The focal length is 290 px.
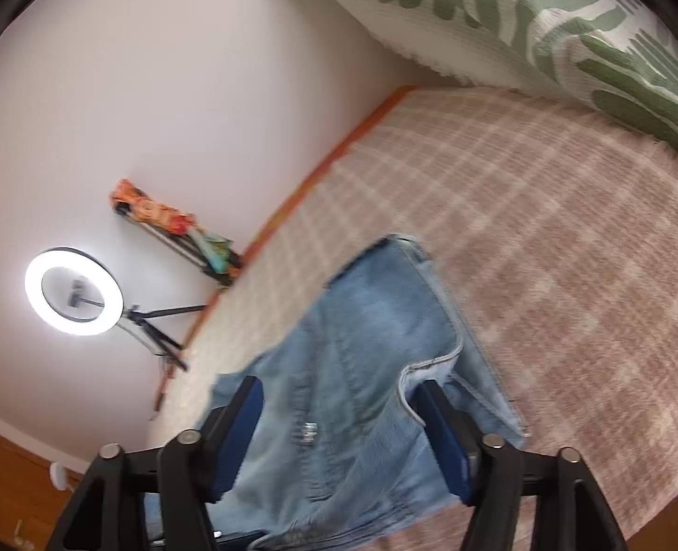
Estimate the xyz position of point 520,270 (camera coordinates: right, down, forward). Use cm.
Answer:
(12.3, -0.6, 16.8)

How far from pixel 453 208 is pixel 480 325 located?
0.378 feet

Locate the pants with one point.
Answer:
[370, 353]

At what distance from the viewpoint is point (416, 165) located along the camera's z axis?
12.21 inches

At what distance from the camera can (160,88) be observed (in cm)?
37.2

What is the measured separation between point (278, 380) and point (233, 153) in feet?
1.433

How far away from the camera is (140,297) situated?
0.598 m

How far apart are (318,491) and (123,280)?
654 millimetres

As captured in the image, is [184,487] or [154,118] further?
[154,118]

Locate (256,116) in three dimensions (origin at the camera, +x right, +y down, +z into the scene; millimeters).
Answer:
(-150, -302, 467)

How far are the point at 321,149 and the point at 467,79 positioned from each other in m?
0.316

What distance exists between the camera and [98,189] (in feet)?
1.400

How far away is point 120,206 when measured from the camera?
16.67 inches

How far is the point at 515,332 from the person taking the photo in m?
0.152

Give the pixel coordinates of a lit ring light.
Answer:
(72, 292)

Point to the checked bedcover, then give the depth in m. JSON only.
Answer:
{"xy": [544, 261], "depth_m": 0.157}

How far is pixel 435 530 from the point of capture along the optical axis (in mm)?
115

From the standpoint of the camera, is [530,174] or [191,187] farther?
[191,187]

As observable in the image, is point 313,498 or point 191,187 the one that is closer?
point 313,498

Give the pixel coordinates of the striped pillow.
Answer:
[544, 30]

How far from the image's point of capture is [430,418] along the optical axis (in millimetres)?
89
